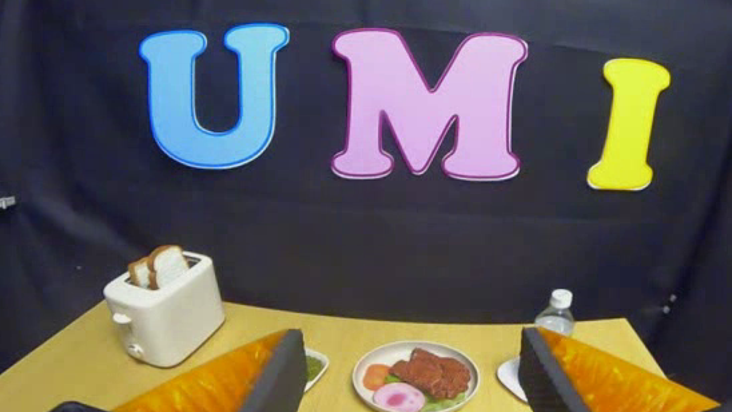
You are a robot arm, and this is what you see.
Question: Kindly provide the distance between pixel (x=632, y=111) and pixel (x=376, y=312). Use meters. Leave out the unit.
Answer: 0.696

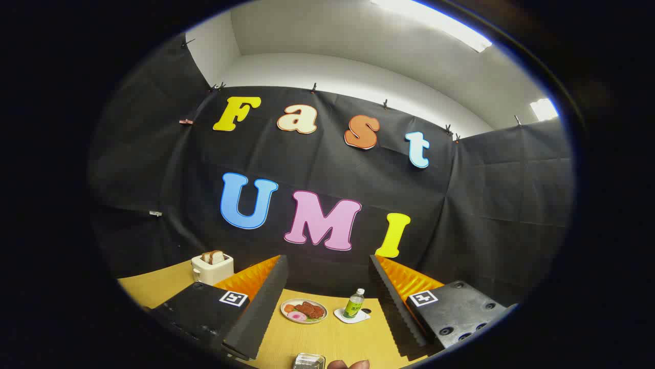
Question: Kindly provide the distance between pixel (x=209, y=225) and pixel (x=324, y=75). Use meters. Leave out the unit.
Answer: 1.439

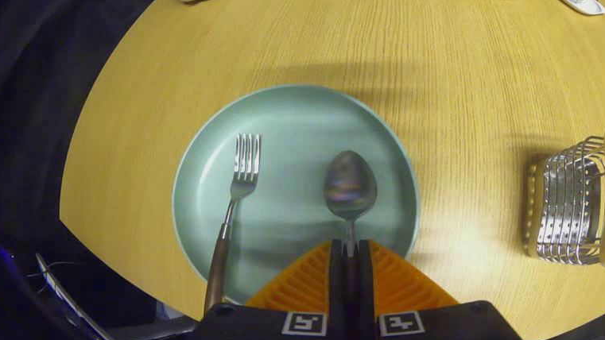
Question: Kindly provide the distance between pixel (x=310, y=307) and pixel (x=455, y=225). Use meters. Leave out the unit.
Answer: 0.140

